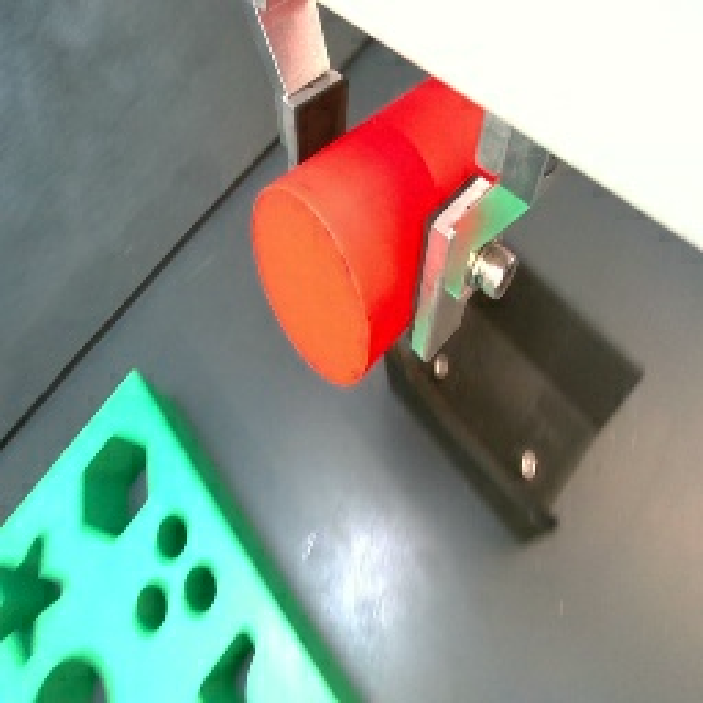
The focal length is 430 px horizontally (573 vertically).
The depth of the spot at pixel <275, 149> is 41 cm.
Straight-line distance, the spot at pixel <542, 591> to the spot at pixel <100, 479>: 30 cm.
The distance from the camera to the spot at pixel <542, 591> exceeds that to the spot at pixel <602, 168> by 20 cm.
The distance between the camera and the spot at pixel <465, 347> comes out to 31 cm.
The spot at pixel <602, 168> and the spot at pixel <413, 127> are 8 cm apart.
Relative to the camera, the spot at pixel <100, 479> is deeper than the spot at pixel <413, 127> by 17 cm.
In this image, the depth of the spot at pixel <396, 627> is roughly 28 cm.
